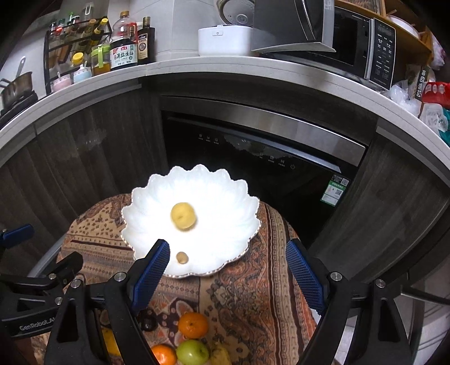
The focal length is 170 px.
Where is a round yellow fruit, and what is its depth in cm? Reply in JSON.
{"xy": [182, 216], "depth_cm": 34.2}
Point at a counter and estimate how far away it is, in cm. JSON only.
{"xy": [225, 67], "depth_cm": 29.8}
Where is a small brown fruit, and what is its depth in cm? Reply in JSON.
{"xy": [181, 257], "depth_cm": 29.0}
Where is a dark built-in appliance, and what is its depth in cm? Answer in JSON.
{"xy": [267, 174], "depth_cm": 44.6}
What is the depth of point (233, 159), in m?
0.48
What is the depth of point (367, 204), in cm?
32.5
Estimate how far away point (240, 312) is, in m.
0.25
